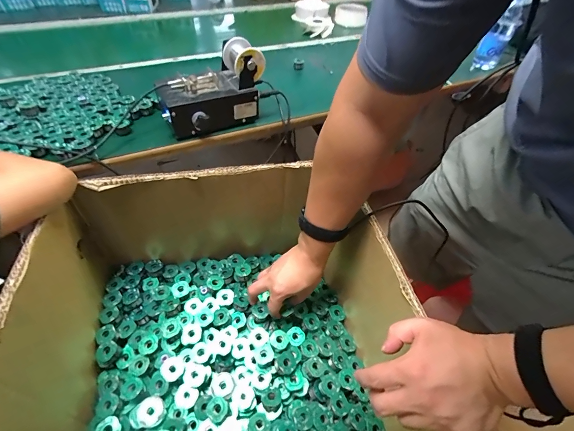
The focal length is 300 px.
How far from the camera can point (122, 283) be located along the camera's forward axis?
1.871 ft

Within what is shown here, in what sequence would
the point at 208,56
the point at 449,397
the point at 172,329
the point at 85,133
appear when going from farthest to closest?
the point at 208,56 → the point at 85,133 → the point at 172,329 → the point at 449,397

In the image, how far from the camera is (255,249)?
0.65 m

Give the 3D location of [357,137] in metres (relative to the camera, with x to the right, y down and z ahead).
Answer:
(0.076, -0.084, 0.325)

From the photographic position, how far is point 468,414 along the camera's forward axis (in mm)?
274

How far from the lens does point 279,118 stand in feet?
2.22

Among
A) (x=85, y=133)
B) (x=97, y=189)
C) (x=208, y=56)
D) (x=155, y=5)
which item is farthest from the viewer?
(x=155, y=5)

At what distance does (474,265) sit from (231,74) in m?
0.62

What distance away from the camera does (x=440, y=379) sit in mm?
283

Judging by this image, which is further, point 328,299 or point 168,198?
point 328,299

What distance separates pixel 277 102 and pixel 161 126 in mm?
248

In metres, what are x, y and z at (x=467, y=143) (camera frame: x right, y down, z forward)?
(0.325, -0.128, 0.543)

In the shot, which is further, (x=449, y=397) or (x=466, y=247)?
(x=466, y=247)

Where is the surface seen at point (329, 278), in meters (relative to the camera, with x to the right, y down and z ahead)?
(0.089, 0.132, 0.629)

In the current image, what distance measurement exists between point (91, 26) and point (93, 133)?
0.81m

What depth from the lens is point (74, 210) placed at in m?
0.47

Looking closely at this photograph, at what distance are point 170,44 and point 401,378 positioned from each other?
1.43m

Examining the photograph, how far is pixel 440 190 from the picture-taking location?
58.5cm

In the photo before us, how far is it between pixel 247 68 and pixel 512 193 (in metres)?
0.50

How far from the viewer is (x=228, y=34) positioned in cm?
133.0

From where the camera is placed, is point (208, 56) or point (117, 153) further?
point (208, 56)

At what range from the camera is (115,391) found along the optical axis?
46.9 centimetres

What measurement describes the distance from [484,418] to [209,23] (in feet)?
5.14
